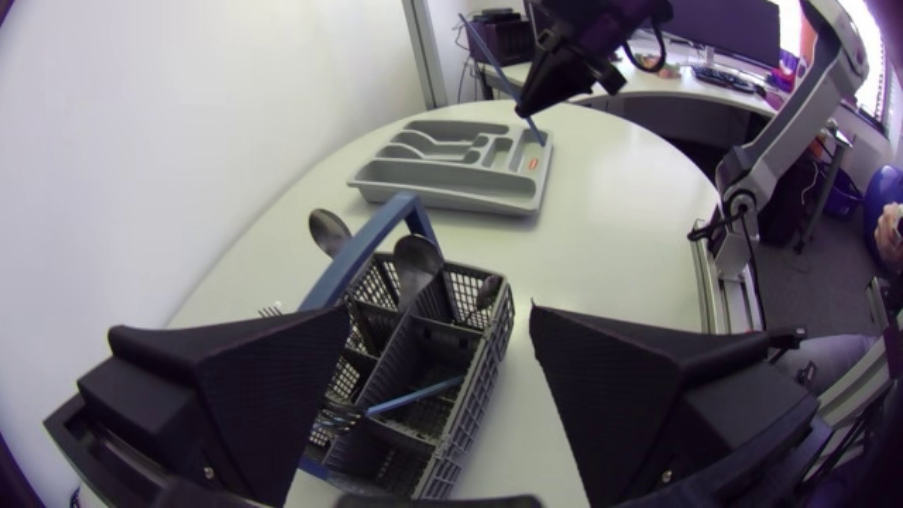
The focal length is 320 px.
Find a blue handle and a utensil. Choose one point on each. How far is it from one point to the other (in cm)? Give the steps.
Blue handle: at (402, 206), depth ≈ 23.4 cm
Utensil: at (418, 260), depth ≈ 25.5 cm
Gap in the image plane ≈ 4.3 cm
Depth gap = 25.5 − 23.4 = 2.1 cm
Total distance = √(gap in the image plane² + depth gap²) = √(4.3² + 2.1²) = 4.8 cm
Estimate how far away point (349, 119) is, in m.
0.95
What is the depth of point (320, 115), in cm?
84.2
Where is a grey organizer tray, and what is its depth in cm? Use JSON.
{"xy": [481, 161], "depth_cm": 58.0}
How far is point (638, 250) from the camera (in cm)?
40.9
